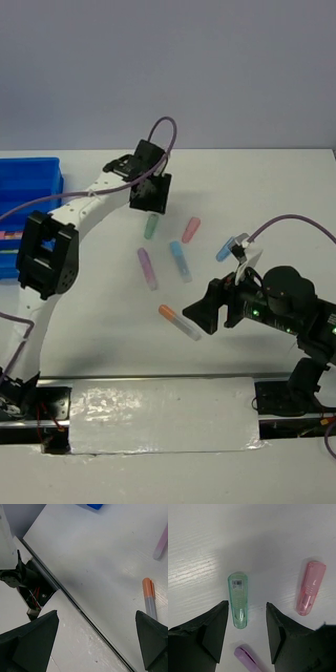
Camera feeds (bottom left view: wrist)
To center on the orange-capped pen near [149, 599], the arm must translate right.
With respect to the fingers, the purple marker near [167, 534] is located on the right.
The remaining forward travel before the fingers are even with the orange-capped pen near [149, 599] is 11.9 cm.
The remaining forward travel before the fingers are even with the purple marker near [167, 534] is 24.1 cm.
